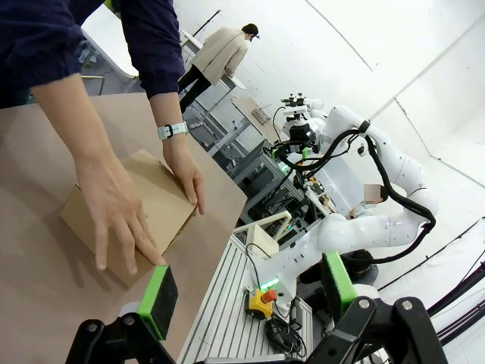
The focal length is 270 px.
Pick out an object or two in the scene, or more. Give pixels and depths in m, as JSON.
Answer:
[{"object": "brown cardboard box", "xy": [163, 205], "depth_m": 0.512}, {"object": "yellow emergency-stop button", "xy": [265, 298], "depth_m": 0.842}]

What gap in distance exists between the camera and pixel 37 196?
1.248 feet

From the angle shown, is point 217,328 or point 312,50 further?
point 312,50

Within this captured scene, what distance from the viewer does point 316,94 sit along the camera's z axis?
384.1 centimetres

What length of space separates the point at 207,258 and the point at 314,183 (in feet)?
7.440

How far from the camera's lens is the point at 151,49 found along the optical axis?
20.86 inches

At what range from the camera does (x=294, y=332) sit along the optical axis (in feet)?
2.982

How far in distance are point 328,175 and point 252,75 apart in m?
2.151

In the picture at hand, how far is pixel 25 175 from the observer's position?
378 millimetres

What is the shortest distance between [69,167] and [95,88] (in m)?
2.131

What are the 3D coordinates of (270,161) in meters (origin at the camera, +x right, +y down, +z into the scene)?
(0.267, -0.236, 2.562)

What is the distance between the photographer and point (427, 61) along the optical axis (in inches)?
126.84

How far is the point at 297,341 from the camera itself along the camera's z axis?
2.884 feet

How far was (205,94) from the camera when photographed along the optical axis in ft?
12.790

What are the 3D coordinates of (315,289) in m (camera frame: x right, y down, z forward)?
(0.721, 1.021, 2.515)

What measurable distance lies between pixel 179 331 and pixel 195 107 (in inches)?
146.32

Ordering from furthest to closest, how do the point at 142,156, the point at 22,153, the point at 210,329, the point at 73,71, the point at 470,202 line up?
the point at 470,202 → the point at 210,329 → the point at 142,156 → the point at 22,153 → the point at 73,71

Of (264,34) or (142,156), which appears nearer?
(142,156)
